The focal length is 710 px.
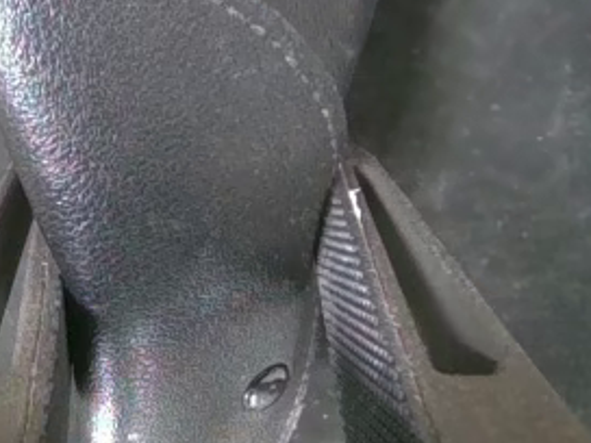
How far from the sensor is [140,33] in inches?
3.43

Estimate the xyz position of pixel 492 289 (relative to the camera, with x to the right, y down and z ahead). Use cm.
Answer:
(4.8, 1.7, 19.5)

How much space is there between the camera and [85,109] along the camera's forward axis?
91mm

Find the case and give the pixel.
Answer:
(168, 48)

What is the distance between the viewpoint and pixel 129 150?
0.097 metres

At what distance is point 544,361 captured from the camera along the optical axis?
208 millimetres

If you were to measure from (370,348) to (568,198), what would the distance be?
9.7 centimetres

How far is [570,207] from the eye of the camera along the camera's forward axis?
0.182m

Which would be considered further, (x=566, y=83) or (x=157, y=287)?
(x=566, y=83)

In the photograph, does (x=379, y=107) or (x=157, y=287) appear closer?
(x=157, y=287)

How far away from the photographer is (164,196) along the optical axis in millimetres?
104

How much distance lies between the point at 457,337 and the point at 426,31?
0.081m

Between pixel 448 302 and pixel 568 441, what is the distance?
0.023 meters

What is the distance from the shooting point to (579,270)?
19.2 cm

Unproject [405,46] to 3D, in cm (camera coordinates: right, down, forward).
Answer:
(2.3, -3.8, 16.1)

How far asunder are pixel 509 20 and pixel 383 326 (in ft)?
0.287

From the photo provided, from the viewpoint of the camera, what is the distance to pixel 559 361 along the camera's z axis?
0.207 meters
